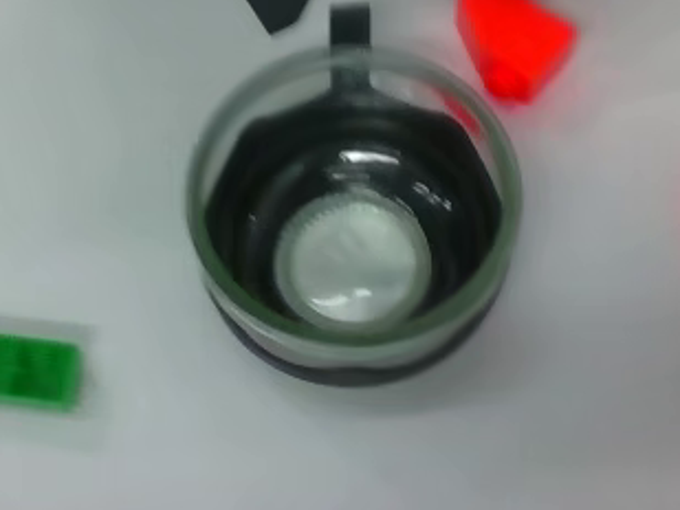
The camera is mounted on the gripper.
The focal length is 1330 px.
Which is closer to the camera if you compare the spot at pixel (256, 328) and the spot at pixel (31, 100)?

the spot at pixel (256, 328)

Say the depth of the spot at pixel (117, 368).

33.1 centimetres

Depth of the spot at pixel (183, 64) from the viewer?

36.3 centimetres

